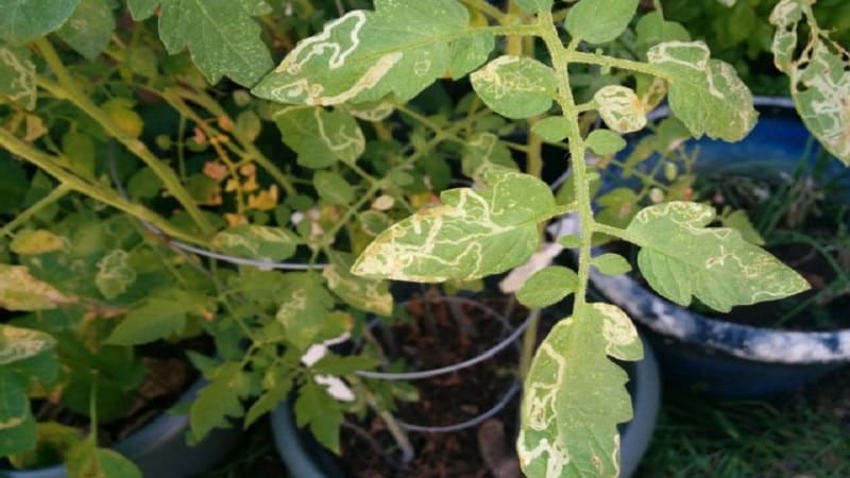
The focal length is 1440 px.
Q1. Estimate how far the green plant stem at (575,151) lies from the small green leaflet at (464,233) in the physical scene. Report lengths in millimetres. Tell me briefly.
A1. roughly 43 millimetres

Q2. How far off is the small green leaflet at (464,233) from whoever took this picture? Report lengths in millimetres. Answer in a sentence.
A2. The camera is 421 millimetres from the small green leaflet at (464,233).

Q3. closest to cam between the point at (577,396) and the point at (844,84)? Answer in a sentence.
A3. The point at (577,396) is nearer.

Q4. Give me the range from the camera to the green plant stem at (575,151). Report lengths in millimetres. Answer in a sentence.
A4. The depth is 432 millimetres.

